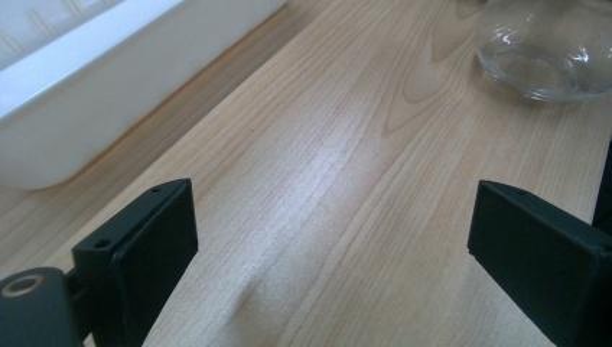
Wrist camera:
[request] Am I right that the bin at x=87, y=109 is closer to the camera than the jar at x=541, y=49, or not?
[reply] yes
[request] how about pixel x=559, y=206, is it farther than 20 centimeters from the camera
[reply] no
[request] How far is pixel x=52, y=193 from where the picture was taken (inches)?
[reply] 6.2 inches
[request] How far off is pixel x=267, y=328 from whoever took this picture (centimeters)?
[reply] 12.2 centimeters
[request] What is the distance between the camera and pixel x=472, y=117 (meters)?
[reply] 0.176 meters
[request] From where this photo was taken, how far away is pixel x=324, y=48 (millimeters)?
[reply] 214 millimeters
